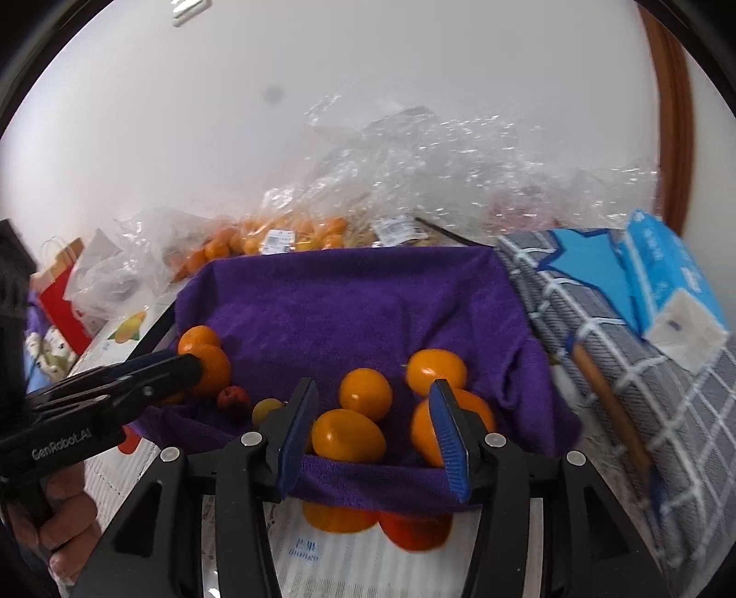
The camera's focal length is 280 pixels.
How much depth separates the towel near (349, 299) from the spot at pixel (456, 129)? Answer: Around 48 mm deeper.
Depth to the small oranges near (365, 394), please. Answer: 153 mm, roughly.
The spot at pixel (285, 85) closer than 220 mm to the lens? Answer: no
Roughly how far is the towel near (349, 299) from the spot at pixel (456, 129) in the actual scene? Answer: approx 275 mm
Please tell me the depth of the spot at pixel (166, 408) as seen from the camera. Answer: That's 143 mm.
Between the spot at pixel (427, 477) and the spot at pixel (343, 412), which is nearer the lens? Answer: The spot at pixel (427, 477) is in front.
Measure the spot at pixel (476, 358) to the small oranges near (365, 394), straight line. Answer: About 84 mm.
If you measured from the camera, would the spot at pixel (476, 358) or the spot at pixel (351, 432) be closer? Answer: The spot at pixel (351, 432) is closer to the camera.
